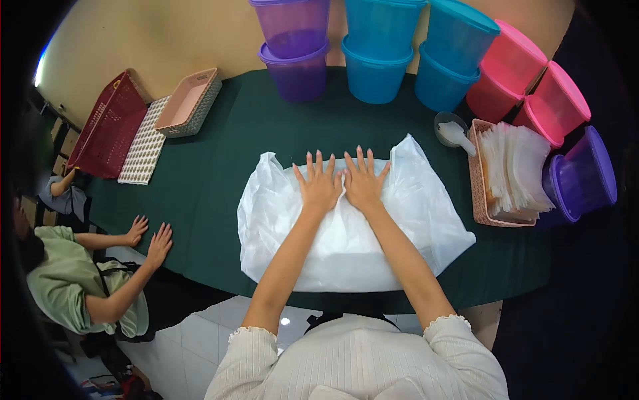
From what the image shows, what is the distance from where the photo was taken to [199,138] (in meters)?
0.615

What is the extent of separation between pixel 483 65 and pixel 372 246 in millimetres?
659

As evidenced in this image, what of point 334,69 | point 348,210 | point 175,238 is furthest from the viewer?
point 334,69

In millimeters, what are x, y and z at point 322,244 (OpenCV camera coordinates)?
(-3, 89, 352)

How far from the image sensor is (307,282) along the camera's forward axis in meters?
0.336

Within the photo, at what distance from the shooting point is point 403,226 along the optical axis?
1.282ft

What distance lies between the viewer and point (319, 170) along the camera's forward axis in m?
0.443

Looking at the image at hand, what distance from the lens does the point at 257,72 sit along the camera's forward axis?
696mm

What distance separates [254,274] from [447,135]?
0.605 metres

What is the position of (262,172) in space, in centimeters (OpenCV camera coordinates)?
(-12.7, -4.4, 40.5)

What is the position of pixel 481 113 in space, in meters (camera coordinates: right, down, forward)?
(0.532, -0.271, 0.502)

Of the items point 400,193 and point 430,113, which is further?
point 430,113

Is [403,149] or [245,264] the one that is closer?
[245,264]

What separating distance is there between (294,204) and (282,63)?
1.290ft

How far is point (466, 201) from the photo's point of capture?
46.8 centimetres

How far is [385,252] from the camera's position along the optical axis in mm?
347

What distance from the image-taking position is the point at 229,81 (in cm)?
73.1

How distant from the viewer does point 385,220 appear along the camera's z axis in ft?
1.241

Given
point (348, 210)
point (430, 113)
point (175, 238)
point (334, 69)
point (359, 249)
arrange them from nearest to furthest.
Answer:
point (359, 249) < point (348, 210) < point (175, 238) < point (430, 113) < point (334, 69)

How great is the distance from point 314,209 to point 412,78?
1.889ft

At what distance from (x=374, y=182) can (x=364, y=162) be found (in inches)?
2.20

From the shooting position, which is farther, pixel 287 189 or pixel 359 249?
pixel 287 189

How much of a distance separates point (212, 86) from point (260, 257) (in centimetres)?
72.3
